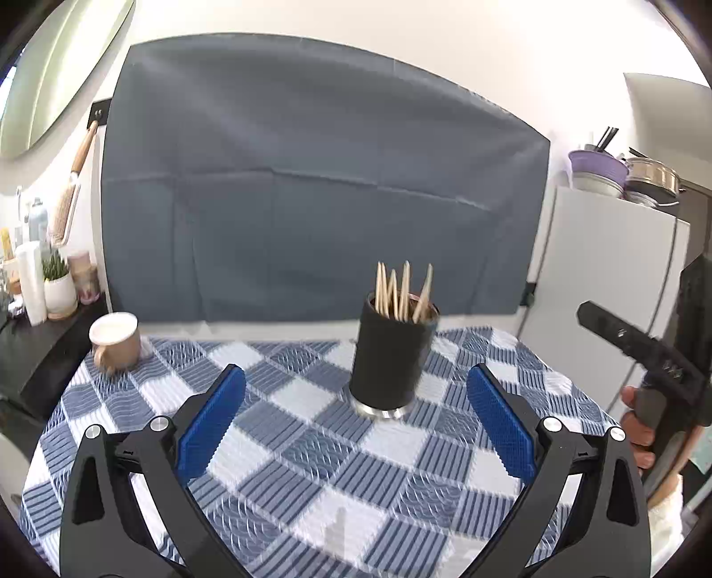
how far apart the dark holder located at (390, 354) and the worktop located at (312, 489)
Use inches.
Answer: About 7.6 inches.
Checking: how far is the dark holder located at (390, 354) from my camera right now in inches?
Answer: About 13.3 inches.
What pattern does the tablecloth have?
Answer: Blue and white checks
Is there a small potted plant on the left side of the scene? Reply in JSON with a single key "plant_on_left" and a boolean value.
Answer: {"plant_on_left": true}
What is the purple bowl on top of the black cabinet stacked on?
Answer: The cabinet is white; it's stacked on a white bowl.
